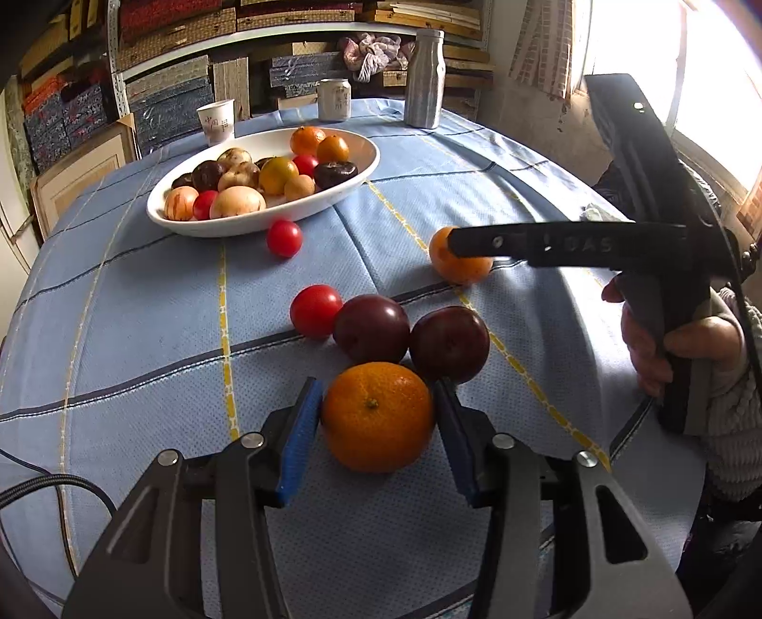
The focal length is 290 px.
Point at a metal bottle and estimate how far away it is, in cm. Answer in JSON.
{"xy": [424, 93], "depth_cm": 42.2}
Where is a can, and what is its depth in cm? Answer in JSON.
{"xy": [334, 93], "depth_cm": 43.1}
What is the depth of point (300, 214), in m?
0.21
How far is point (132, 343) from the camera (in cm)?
15.6
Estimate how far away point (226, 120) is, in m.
0.39
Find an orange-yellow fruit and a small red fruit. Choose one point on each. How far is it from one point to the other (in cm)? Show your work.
Orange-yellow fruit: pixel (376, 415), depth ≈ 9.9 cm
Small red fruit: pixel (202, 205), depth ≈ 20.9 cm
Offset in the image plane ≈ 19.9 cm
Depth offset = 20.9 − 9.9 = 11.0 cm
Straight-line distance = √(offset in the image plane² + depth offset²) = √(19.9² + 11.0²) = 22.7 cm
